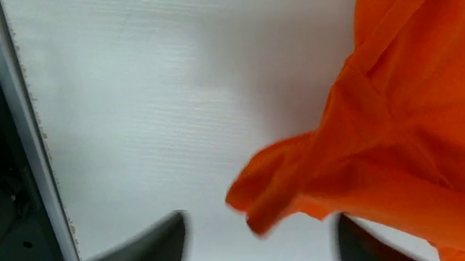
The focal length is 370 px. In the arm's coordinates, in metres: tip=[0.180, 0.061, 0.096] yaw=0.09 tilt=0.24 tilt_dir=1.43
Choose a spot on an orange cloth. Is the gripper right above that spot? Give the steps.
Orange cloth: pixel (437, 144)
Spot straight below the gripper: (252, 117)
Error right in the image ≈ 0.109 m
Error up in the image ≈ -0.012 m
Image right, in the arm's axes = (cos(yaw), sin(yaw)) = (cos(0.09), sin(0.09)) = (0.996, 0.090)
Image up, in the arm's axes = (-sin(yaw), cos(yaw)) = (-0.090, 0.996)
Move = error right × image right + error up × image up = 0.109 × (0.996, 0.090) + (-0.012) × (-0.090, 0.996) = (0.110, -0.002) m
Target = tip + move = (0.180, 0.061) + (0.110, -0.002) = (0.290, 0.059) m
Distance to move = √(0.110² + (-0.002)²) = 0.110 m
Lined up (within 0.02 m)? 0.110 ≥ 0.02, so no
